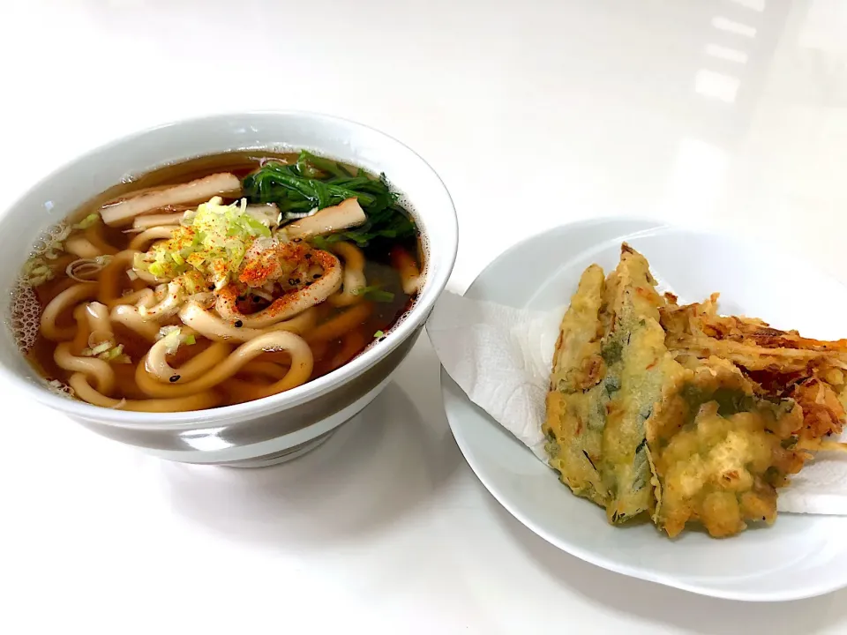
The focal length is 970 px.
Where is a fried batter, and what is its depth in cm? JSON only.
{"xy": [610, 388], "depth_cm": 40.9}
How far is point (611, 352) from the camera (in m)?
0.421
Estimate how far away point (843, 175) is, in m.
0.593
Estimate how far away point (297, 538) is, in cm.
38.8
